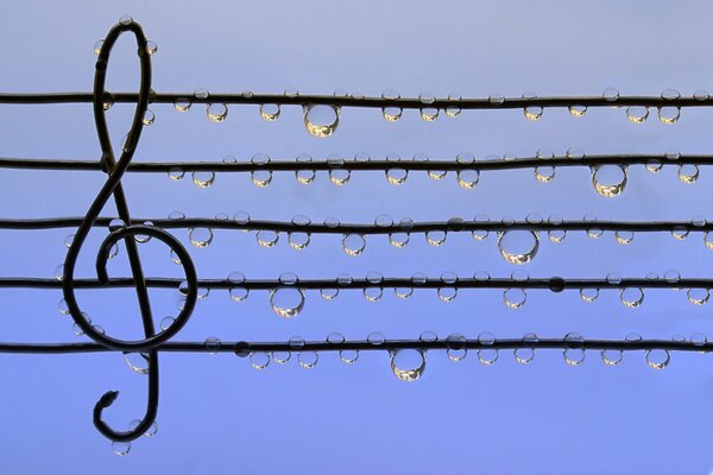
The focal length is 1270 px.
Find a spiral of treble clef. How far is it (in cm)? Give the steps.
Location: (126, 238)
Endpoints: (119, 24), (133, 437)
Span in pixels = √((133 − 119)² + (437 − 24)²) = 413 px
Physical span ≈ 4.7 cm
Distance from the camera = focal length × physical span ÷ span in pixels = 1270 × 4.7 ÷ 413 = 14.5 cm
